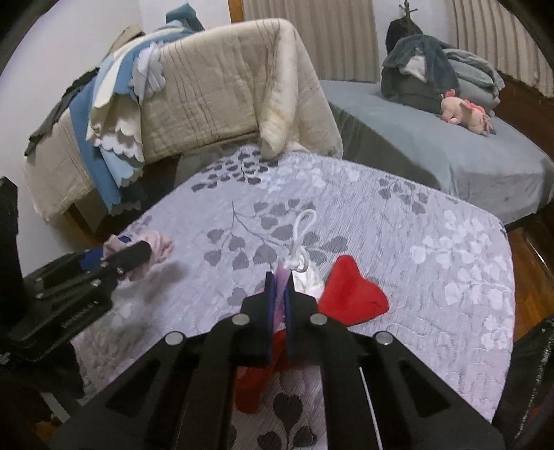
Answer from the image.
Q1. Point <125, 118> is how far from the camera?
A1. That's 0.300 m.

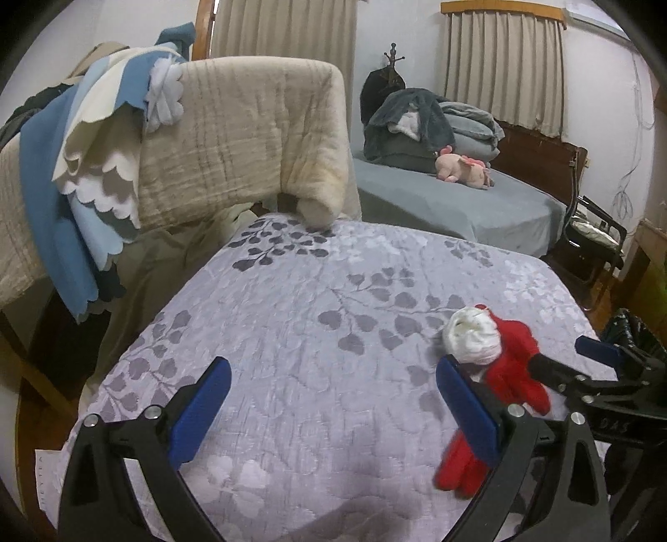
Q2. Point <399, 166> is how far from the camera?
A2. That's 1.366 m.

